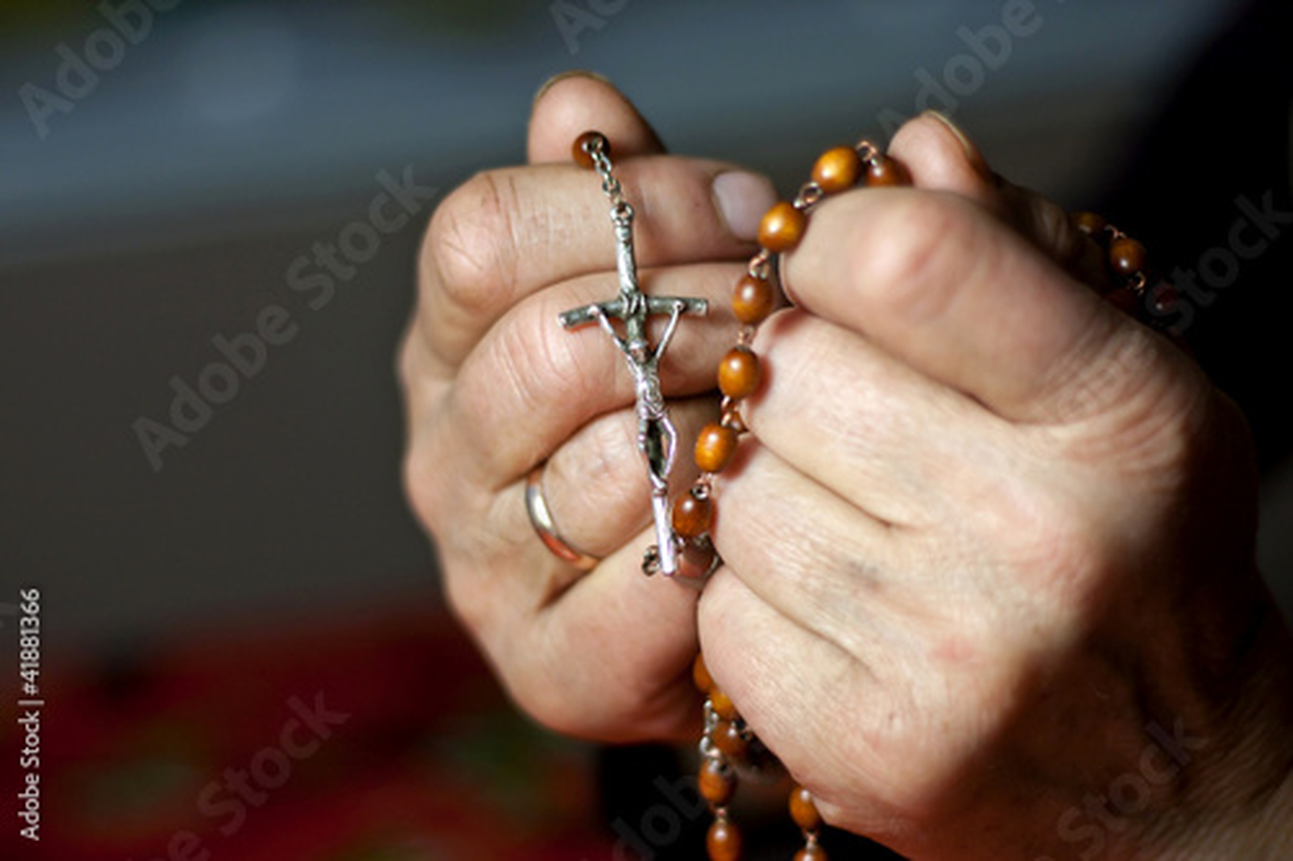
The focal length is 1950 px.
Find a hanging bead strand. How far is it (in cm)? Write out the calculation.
Pixel: (720, 456)
Opposite edges: (715, 859), (828, 151)
Span in the image = √((828 − 715)² + (859 − 151)²) = 717 px
Real span ≈ 8.6 cm
Depth = focal length × real span ÷ span in the image = 1950 × 8.6 ÷ 717 = 23.4 cm
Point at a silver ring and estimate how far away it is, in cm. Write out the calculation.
Pixel: (549, 526)
Opposite edges: (526, 479), (580, 570)
Span in the image = √((580 − 526)² + (570 − 479)²) = 106 px
Real span ≈ 1.4 cm
Depth = focal length × real span ÷ span in the image = 1950 × 1.4 ÷ 106 = 25.8 cm
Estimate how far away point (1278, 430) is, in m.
0.350
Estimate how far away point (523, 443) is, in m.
0.264
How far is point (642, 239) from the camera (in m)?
0.258
